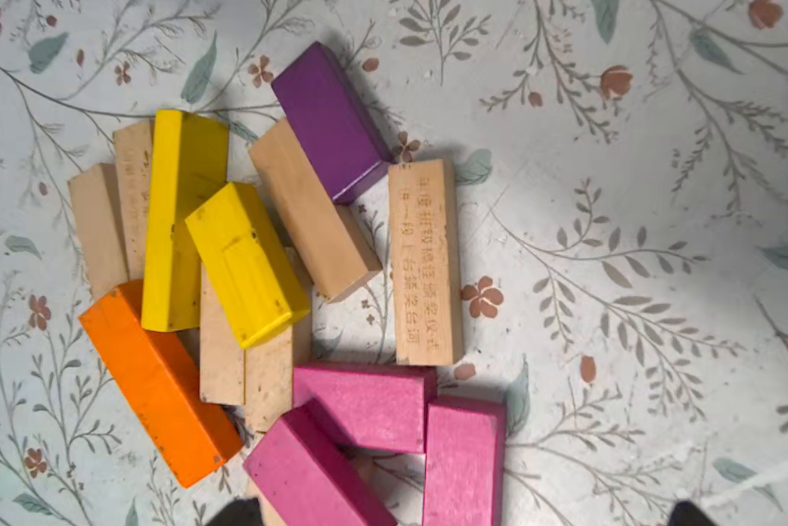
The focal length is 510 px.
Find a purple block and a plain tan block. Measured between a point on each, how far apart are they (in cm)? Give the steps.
Purple block: at (339, 138), depth ≈ 21.4 cm
Plain tan block: at (329, 238), depth ≈ 21.6 cm
Offset across the image ≈ 4.0 cm
Depth offset = 21.6 − 21.4 = 0.2 cm
Distance = √(offset across the image² + depth offset²) = √(4.0² + 0.2²) = 4.0 cm
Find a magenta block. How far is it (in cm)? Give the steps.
Position in the image: (339, 519)
Opposite edges: (286, 524), (354, 470)
Apparent size = √((354 − 286)² + (524 − 470)²) = 87 px
True size ≈ 3.3 cm
Distance = focal length × true size ÷ apparent size = 510 × 3.3 ÷ 87 = 19.3 cm
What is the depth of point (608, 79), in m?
0.19
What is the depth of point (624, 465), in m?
0.19
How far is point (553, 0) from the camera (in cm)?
20.1
